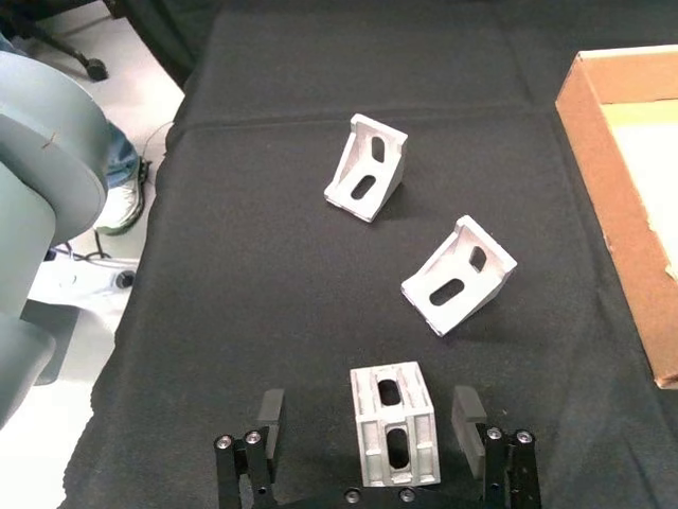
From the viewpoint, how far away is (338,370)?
21.8 cm

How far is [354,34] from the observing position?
346mm

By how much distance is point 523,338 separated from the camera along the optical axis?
8.65 inches

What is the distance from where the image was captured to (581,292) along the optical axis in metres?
0.229

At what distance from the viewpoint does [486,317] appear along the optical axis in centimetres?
22.7

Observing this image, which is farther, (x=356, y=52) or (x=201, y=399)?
(x=356, y=52)

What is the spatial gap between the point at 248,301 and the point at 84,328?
0.390m

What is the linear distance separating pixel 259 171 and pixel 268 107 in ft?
0.199

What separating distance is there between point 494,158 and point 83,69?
1682 mm

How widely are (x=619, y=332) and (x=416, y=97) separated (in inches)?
7.99

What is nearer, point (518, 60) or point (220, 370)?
point (220, 370)

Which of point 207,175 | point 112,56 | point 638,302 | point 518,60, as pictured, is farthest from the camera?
point 112,56

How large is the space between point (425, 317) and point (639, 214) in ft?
0.395

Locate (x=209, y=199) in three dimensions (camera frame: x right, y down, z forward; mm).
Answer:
(-85, -37, 276)

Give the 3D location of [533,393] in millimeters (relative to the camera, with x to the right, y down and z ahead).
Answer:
(97, 69, 207)

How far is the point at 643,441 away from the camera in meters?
0.194

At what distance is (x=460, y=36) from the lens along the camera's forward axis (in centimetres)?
33.7

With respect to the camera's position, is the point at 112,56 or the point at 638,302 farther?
the point at 112,56

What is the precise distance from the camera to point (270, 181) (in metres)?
0.280

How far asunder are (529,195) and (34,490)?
1.822ft

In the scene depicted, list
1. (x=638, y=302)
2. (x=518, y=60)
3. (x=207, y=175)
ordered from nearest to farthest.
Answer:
(x=638, y=302)
(x=207, y=175)
(x=518, y=60)

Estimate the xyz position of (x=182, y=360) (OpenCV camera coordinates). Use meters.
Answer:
(-0.085, 0.057, 0.226)

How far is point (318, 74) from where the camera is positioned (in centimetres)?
32.6
